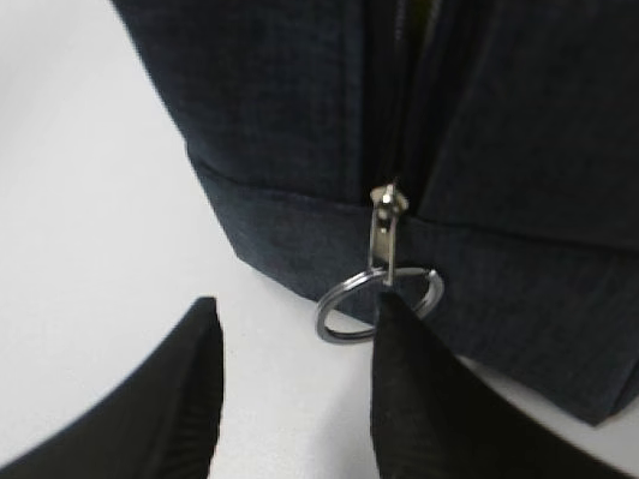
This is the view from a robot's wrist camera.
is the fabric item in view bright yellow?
no, it's dark navy or black
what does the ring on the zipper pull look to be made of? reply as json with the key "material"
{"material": "metal"}
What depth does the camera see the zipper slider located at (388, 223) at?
Approx. 10.8 cm
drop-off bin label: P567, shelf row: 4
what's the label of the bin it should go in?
P567
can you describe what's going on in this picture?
a dark fabric item with a zipper sits over a plain, pale surface. a metal ring hangs from the zipper pull, and two black gripper fingers reach in from the bottom, with the right one close to the ring.
